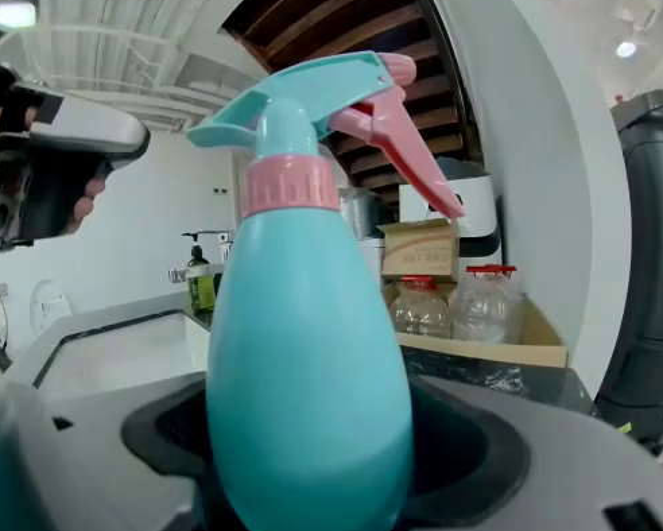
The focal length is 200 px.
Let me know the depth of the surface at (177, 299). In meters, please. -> Approximately 0.540 meters.
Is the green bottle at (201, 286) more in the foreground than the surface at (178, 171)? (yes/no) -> yes
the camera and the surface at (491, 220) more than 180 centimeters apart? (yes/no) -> no
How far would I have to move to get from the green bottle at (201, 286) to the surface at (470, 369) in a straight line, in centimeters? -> I get 51.6 centimeters.
